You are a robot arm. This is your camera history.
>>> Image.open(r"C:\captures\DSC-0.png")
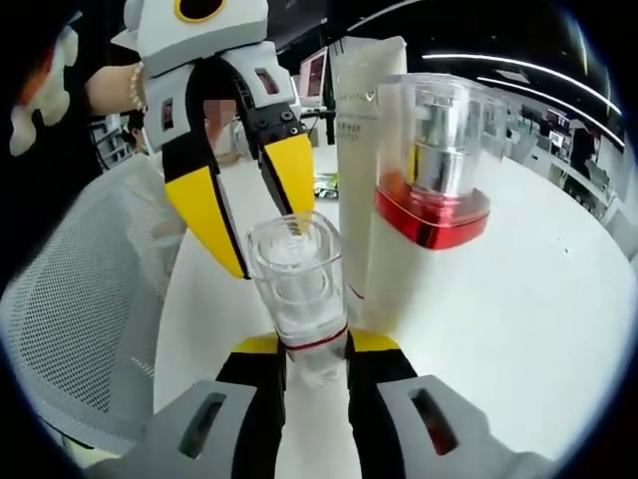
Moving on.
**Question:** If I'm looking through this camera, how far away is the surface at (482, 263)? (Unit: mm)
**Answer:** 192

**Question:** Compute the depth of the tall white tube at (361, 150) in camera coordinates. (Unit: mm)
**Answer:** 96

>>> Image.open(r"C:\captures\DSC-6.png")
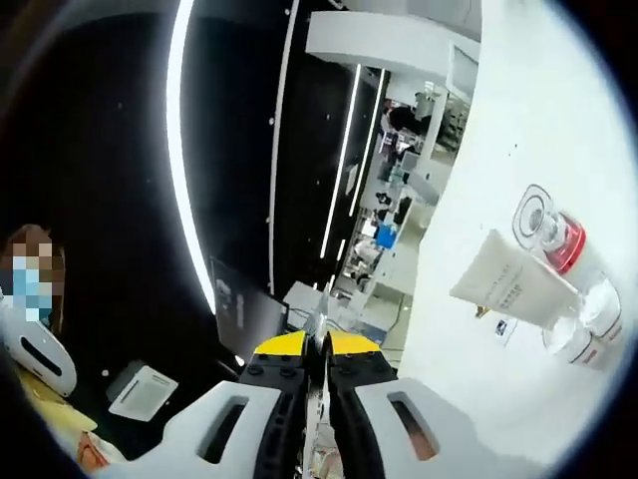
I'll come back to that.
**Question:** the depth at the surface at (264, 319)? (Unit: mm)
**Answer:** 718

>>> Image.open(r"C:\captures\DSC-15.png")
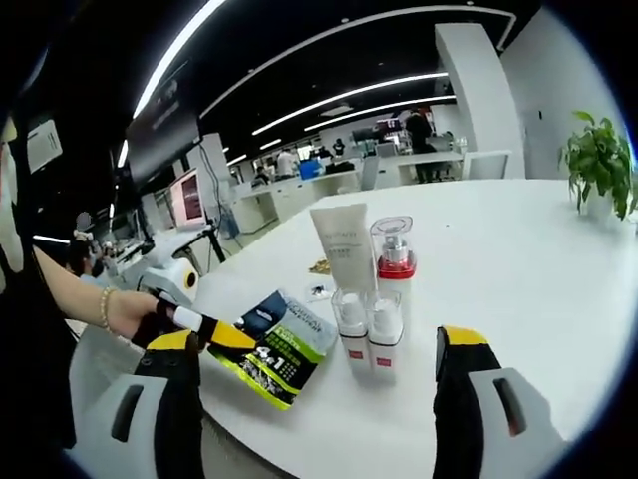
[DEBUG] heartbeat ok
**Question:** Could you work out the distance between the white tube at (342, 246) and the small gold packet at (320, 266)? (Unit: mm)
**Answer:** 295

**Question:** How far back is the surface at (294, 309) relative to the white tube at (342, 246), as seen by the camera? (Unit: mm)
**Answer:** 71

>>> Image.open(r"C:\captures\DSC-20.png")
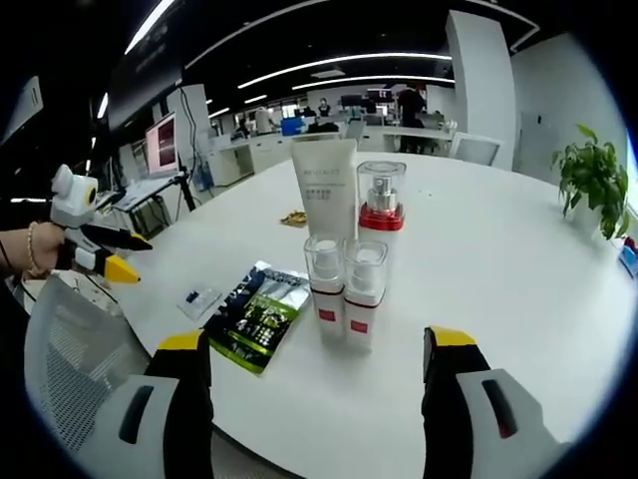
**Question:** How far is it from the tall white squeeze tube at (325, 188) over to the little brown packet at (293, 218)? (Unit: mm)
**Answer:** 298

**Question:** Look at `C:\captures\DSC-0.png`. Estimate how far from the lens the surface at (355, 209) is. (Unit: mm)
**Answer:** 117

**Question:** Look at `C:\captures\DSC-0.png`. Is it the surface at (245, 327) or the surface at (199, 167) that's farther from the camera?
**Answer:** surface at (245, 327)

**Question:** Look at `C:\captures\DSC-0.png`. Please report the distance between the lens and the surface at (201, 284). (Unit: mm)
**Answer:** 216

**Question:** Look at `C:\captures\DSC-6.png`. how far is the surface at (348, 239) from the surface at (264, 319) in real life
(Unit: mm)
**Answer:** 5309

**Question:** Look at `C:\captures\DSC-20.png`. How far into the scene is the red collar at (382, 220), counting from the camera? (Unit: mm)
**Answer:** 161

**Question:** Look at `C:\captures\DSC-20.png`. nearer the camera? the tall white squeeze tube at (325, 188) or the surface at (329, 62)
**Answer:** tall white squeeze tube at (325, 188)

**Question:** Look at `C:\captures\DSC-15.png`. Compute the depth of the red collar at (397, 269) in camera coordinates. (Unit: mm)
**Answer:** 182

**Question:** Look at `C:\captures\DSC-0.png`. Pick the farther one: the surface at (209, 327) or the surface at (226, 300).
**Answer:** surface at (226, 300)

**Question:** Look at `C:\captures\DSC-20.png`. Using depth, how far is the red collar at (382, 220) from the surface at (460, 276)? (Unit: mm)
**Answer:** 195

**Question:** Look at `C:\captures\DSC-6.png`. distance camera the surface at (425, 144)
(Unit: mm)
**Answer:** 2529

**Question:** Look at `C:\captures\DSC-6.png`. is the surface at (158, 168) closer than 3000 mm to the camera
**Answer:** Yes.

